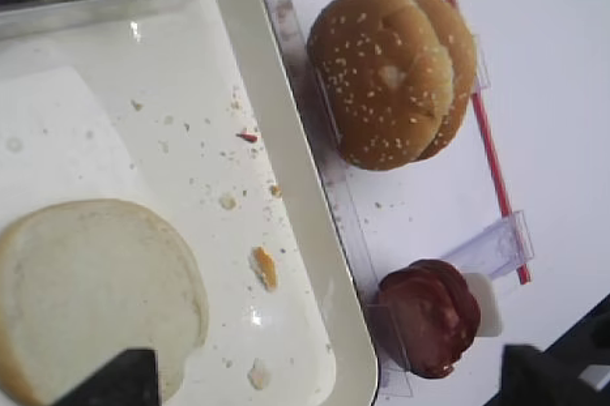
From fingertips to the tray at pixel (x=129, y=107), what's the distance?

20.7 centimeters

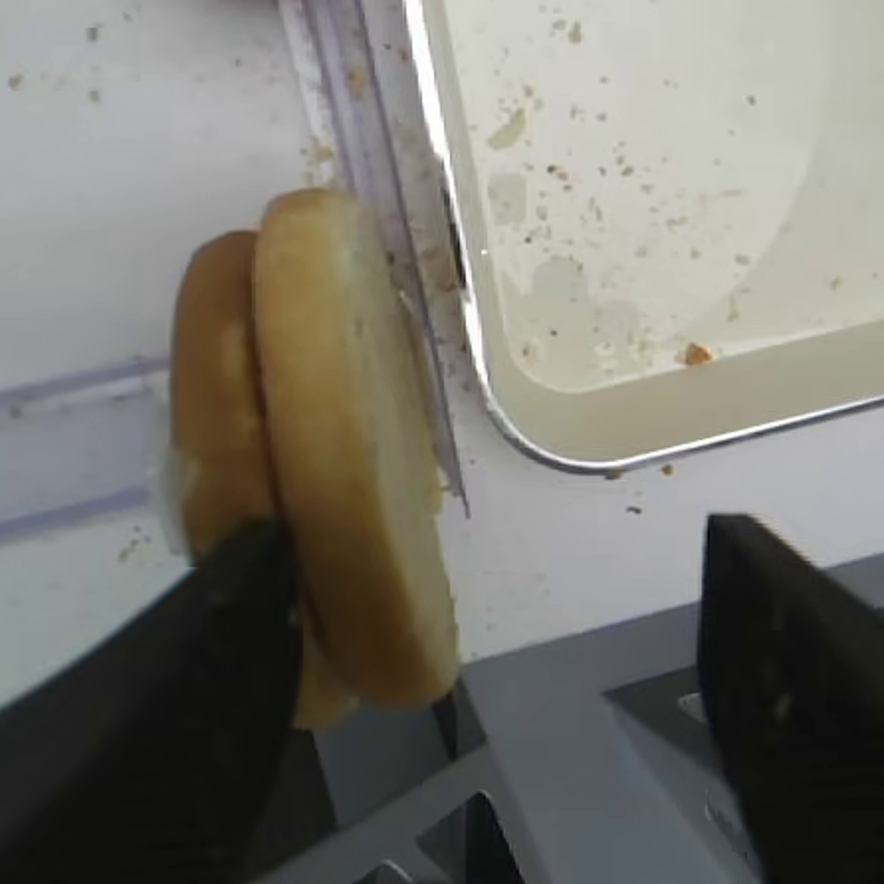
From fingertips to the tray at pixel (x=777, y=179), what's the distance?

14.4 centimeters

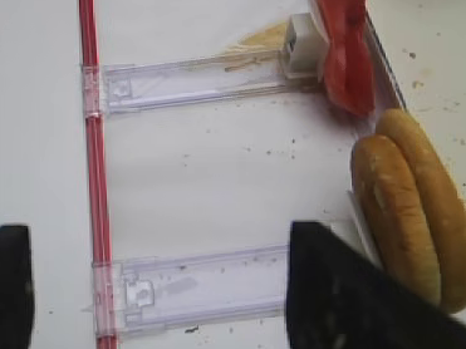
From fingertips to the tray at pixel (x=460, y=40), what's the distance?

36.0 centimeters

